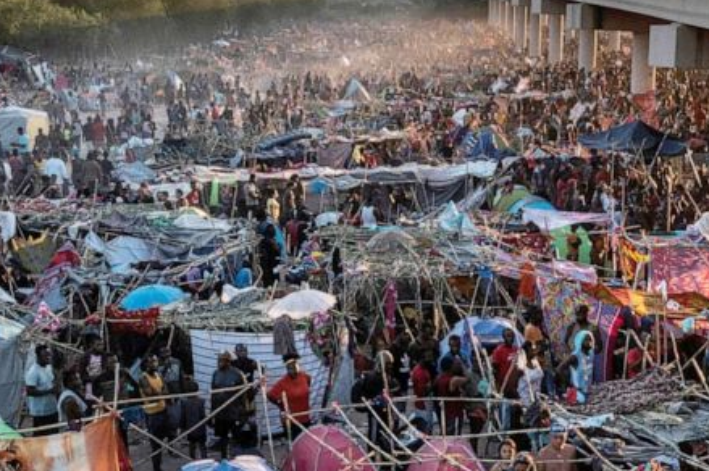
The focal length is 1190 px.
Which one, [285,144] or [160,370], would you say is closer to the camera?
[160,370]

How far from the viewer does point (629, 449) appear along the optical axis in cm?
956

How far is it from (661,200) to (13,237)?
11555 millimetres

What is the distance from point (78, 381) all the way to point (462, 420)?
4.25m

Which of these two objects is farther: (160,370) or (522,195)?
(522,195)

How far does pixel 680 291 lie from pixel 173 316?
6.02m

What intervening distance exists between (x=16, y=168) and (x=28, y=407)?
15644 millimetres

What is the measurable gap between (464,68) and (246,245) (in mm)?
52376

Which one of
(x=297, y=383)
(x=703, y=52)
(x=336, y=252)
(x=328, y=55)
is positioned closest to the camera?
(x=297, y=383)

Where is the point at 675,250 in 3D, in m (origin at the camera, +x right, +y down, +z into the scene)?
(3.91, 0.19, 14.40)

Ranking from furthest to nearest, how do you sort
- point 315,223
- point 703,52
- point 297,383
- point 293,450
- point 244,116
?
point 244,116, point 703,52, point 315,223, point 297,383, point 293,450

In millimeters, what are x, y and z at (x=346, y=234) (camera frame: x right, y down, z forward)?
(-113, -3, 17622)

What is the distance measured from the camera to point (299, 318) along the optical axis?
1341 cm

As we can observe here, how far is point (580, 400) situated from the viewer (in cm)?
1098

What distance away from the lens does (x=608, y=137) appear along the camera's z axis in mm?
24273

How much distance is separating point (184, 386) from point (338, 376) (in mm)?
1732

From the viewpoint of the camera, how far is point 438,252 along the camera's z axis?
52.6 feet

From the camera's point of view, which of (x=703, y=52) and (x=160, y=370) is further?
(x=703, y=52)

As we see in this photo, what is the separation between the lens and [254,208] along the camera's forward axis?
2203 centimetres

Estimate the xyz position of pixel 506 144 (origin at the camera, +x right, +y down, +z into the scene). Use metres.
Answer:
(3.61, -2.15, 28.38)

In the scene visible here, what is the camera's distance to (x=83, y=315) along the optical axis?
16.1 metres

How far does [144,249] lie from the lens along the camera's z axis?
1771 cm

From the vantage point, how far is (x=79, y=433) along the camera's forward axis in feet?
30.7
